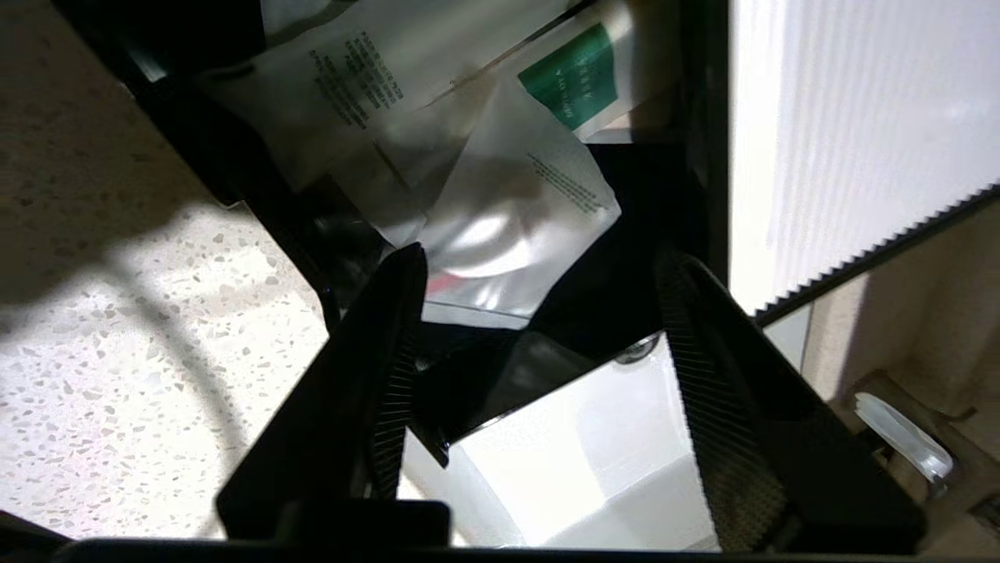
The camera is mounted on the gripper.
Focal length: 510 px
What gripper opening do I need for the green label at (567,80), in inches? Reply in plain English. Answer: The real-world width of the green label at (567,80) is close to 1 inch.
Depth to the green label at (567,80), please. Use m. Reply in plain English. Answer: The estimated depth of the green label at (567,80) from the camera is 0.15 meters.
